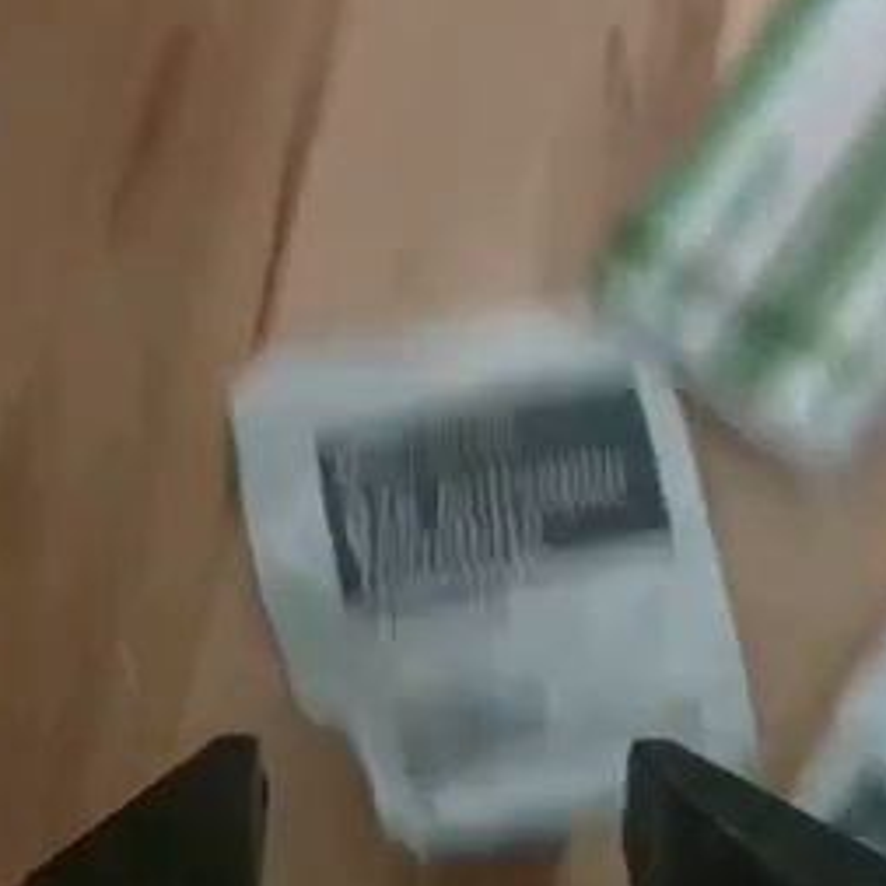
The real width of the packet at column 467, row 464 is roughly 4.9cm.
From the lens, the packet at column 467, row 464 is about 12.6cm away.
